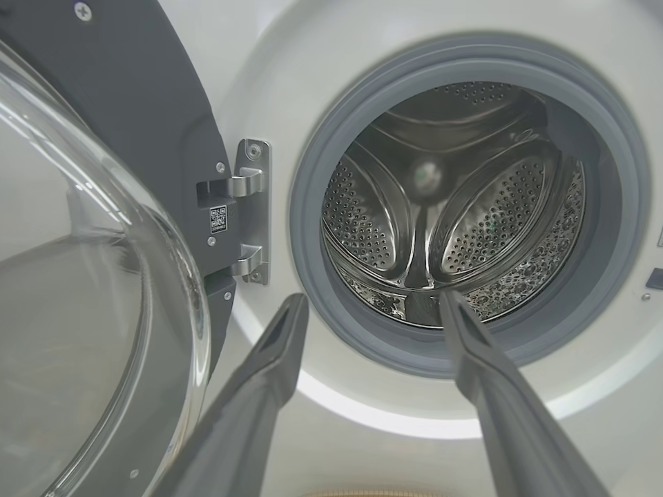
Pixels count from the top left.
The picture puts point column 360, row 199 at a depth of 58 centimetres.
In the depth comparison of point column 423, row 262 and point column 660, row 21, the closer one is point column 660, row 21.
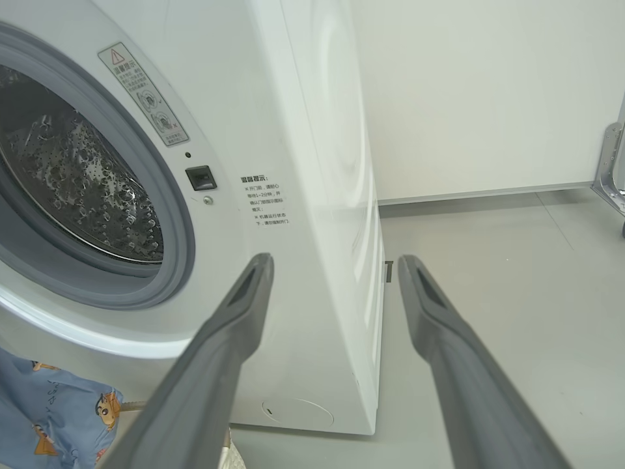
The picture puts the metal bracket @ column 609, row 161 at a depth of 75 centimetres.
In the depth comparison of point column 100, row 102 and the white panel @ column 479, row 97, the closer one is point column 100, row 102.
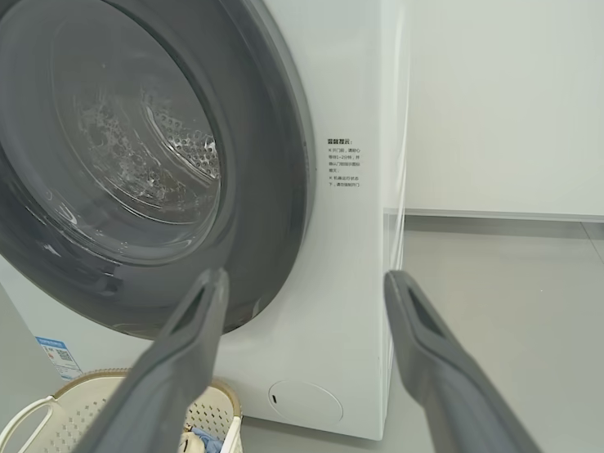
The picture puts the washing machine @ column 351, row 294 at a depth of 43 centimetres.
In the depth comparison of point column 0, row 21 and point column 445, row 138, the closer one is point column 0, row 21.
